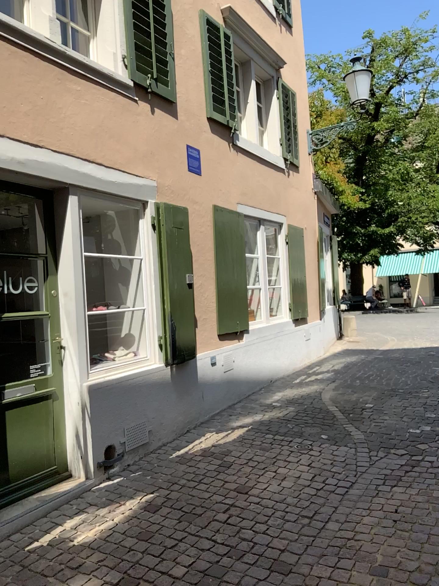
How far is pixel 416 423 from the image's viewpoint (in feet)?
15.1

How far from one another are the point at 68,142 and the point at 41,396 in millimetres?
1903

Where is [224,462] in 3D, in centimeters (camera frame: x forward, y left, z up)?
(398, -3, -139)

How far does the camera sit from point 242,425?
486 cm

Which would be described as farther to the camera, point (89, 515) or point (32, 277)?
point (32, 277)

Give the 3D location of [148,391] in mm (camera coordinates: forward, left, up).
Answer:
(4395, 643, -897)

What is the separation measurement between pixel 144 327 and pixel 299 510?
215 cm

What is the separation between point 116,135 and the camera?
4203mm

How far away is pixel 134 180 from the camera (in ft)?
14.1

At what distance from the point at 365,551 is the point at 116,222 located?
3371 millimetres

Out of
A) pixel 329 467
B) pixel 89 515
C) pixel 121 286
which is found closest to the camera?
pixel 89 515

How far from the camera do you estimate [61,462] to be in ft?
12.1

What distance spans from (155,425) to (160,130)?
9.42ft

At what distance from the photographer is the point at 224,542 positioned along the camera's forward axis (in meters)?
2.82

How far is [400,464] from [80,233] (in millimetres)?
3027

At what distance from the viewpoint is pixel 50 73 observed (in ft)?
11.7

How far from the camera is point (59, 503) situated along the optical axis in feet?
11.0

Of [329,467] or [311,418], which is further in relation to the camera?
[311,418]

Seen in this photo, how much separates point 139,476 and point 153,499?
41 centimetres

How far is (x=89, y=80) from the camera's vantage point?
155 inches

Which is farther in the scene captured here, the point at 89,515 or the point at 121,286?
the point at 121,286

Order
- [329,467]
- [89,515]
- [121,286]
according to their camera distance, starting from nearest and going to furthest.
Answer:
[89,515] → [329,467] → [121,286]

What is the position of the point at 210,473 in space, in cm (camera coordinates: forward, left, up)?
(377, 8, -140)
